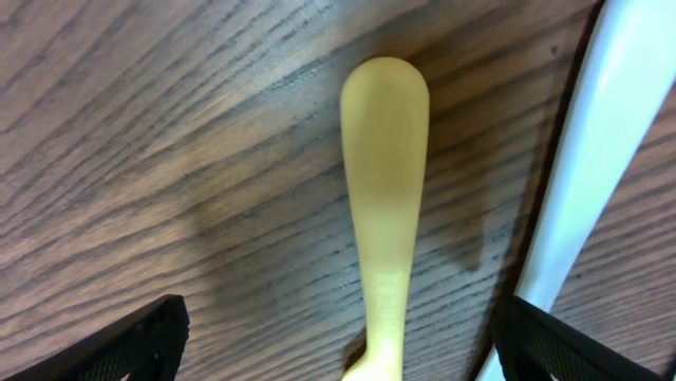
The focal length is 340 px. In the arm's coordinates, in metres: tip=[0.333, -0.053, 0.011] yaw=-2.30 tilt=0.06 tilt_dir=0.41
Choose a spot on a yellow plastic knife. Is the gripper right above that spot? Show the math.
Yellow plastic knife: at (386, 180)
Where the gripper would land: (337, 270)
Error right in the image ≈ 0.013 m
Error up in the image ≈ 0.035 m
Image right, in the arm's axes = (cos(yaw), sin(yaw)) = (cos(-2.30), sin(-2.30)) = (-0.666, -0.746)
Image up, in the arm's axes = (-sin(yaw), cos(yaw)) = (0.746, -0.666)
Move = error right · image right + error up · image up = 0.013 · (-0.666, -0.746) + 0.035 · (0.746, -0.666) = (0.017, -0.033) m
Target = tip + move = (0.333, -0.053) + (0.017, -0.033) = (0.350, -0.086) m
Length of the move = √(0.017² + (-0.033)²) = 0.037 m
Lined up (within 0.02 m)? 0.037 ≥ 0.02, so no
